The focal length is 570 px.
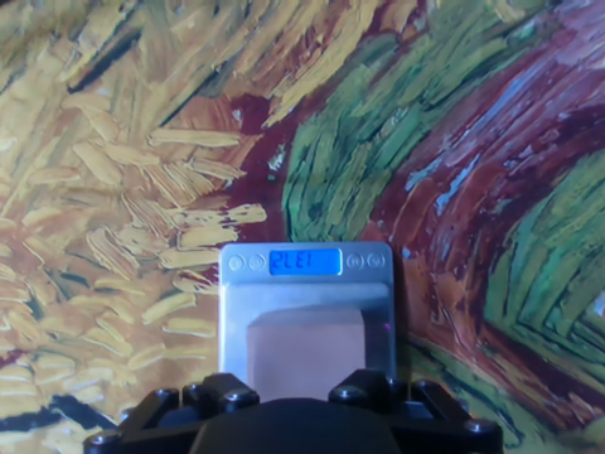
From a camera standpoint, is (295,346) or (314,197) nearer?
(295,346)

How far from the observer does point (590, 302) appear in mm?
334

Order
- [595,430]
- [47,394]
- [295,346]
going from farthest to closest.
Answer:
[47,394] → [595,430] → [295,346]

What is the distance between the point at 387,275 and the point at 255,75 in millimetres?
149

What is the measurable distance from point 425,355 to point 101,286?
8.02 inches

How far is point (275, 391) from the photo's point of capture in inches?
10.68

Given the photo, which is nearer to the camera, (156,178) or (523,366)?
(523,366)

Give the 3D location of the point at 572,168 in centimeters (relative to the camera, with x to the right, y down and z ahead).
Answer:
(16.0, -3.5, 33.8)

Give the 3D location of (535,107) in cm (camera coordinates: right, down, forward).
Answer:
(13.9, -7.1, 34.2)

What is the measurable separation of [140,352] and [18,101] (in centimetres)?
17.9

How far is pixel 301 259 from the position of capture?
340mm

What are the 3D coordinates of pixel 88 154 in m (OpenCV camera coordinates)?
(-0.136, -0.046, 0.363)

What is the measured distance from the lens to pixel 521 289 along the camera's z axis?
337mm

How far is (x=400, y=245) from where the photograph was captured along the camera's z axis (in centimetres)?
34.5

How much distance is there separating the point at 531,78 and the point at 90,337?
12.33 inches

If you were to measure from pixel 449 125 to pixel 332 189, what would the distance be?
8.1cm

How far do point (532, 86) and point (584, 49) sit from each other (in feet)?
0.122

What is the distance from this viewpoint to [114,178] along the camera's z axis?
0.361 metres

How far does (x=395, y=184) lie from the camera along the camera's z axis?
1.136 ft

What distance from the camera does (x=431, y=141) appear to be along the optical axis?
1.136ft

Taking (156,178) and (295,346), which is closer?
(295,346)

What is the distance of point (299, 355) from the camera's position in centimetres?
27.2

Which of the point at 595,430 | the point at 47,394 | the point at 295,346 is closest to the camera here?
the point at 295,346
